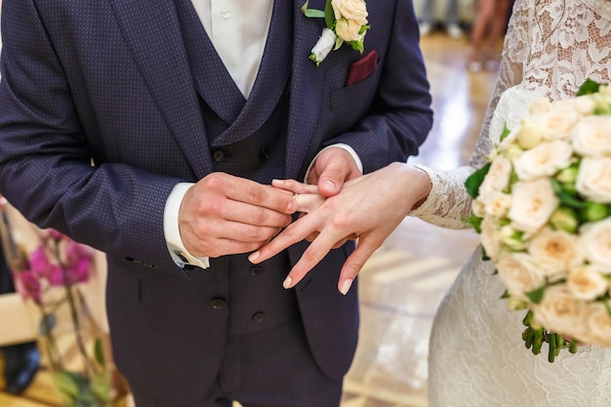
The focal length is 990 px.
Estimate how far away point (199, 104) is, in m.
1.131
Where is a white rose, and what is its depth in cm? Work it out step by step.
Pixel: (543, 160)
Opposite edges: (515, 171), (572, 148)
Span in pixels = √((572 - 515)² + (171 - 148)²) = 61 px
Real span ≈ 5.4 cm
Depth = focal length × real span / span in pixels = 990 × 5.4 / 61 = 87.6 cm
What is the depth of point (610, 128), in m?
0.853
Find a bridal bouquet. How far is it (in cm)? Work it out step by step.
Pixel: (553, 219)
Opposite edges: (551, 103), (551, 361)
Span in pixels = 361 - 103 = 258 px
Real span ≈ 22.5 cm
Depth = focal length × real span / span in pixels = 990 × 22.5 / 258 = 86.3 cm
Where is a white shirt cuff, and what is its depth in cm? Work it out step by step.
Pixel: (176, 231)
Opposite edges: (174, 186), (185, 264)
Span in pixels = √((185 - 174)² + (264 - 186)²) = 79 px
Real span ≈ 9.0 cm
Depth = focal length × real span / span in pixels = 990 × 9.0 / 79 = 112.8 cm
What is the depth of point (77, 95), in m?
1.131
